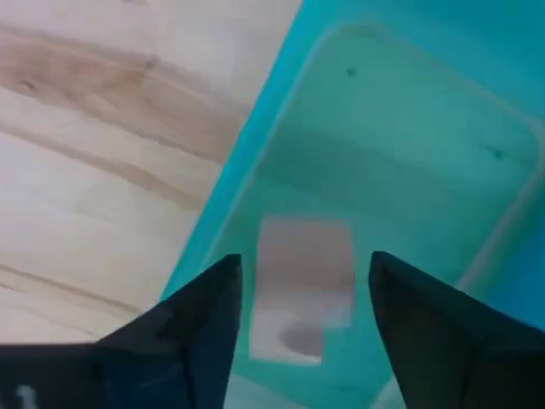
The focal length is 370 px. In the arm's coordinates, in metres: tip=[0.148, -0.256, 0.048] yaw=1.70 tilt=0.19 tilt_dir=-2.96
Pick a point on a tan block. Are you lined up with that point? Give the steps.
Tan block: pixel (301, 289)
Where the gripper would land: (306, 269)
Gap right in the image ≈ -0.002 m
Gap up in the image ≈ -0.004 m
Image right, in the arm's axes = (cos(yaw), sin(yaw)) = (cos(1.70), sin(1.70)) = (-0.129, 0.992)
Image up, in the arm's axes = (-sin(yaw), cos(yaw)) = (-0.992, -0.129)
Move = gap right · image right + gap up · image up = -0.002 · (-0.129, 0.992) + (-0.004) · (-0.992, -0.129) = (0.004, -0.001) m
Target = tip + move = (0.148, -0.256) + (0.004, -0.001) = (0.152, -0.257) m
Distance to move = √(0.004² + (-0.001)²) = 0.004 m
Lined up (within 0.02 m)? 0.004 < 0.02, so yes
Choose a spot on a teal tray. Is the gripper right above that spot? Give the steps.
Teal tray: pixel (437, 149)
Where the gripper would land: (306, 269)
Gap right in the image ≈ 0.061 m
Gap up in the image ≈ 0.034 m
Image right, in the arm's axes = (cos(yaw), sin(yaw)) = (cos(1.70), sin(1.70)) = (-0.129, 0.992)
Image up, in the arm's axes = (-sin(yaw), cos(yaw)) = (-0.992, -0.129)
Move = gap right · image right + gap up · image up = 0.061 · (-0.129, 0.992) + 0.034 · (-0.992, -0.129) = (-0.042, 0.056) m
Target = tip + move = (0.148, -0.256) + (-0.042, 0.056) = (0.106, -0.200) m
Distance to move = √((-0.042)² + 0.056²) = 0.070 m
Lined up (within 0.02 m)? 0.070 ≥ 0.02, so no
